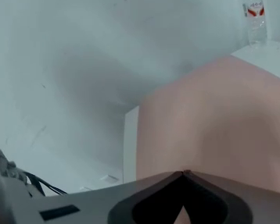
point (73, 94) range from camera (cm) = 45.2
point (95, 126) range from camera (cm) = 50.6
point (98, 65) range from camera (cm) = 42.2
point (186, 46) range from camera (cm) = 37.9
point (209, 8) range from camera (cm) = 29.6
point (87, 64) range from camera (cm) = 41.9
